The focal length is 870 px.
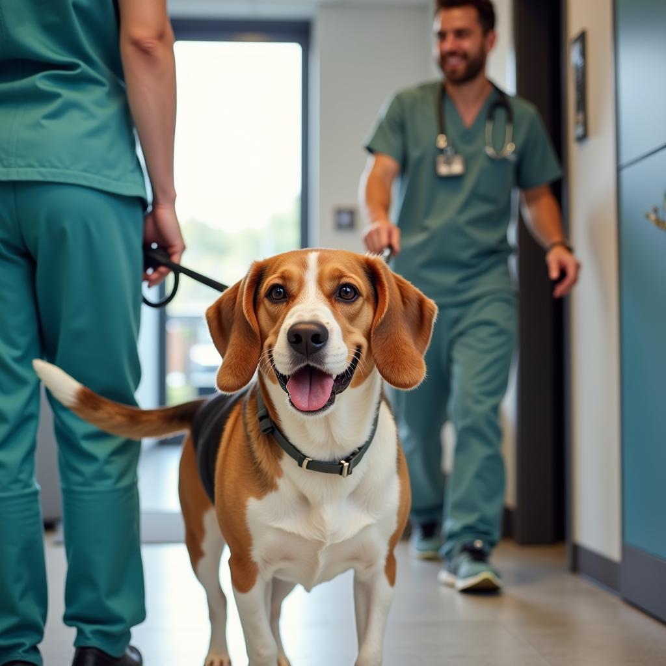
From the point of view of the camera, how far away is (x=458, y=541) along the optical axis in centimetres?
272

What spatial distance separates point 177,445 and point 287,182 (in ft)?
7.64

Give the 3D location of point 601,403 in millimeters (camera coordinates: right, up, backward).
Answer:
(864, -227, -2781)

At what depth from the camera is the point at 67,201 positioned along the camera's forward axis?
1578 millimetres

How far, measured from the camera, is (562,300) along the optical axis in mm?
3377

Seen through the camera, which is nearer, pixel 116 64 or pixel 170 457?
pixel 116 64

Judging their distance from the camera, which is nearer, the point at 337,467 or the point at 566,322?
the point at 337,467

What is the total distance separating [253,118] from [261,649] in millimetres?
5422

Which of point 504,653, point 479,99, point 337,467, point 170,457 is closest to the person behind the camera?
point 337,467

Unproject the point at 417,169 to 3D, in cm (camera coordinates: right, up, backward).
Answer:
(29, 55, -293)

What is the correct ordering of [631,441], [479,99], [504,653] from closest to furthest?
[504,653]
[631,441]
[479,99]

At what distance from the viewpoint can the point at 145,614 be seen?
1765mm

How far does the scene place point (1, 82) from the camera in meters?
1.61

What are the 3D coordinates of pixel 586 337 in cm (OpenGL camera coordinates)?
(85, -1, -292)

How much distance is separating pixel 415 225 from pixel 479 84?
0.52m

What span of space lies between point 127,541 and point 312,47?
5.07m

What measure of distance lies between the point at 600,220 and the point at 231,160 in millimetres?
4233

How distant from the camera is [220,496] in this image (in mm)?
1576

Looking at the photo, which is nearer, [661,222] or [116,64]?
[116,64]

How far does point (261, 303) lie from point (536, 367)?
2.02 metres

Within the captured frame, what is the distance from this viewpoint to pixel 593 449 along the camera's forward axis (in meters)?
2.85

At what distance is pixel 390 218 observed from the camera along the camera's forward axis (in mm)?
3180

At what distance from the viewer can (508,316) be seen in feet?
9.36
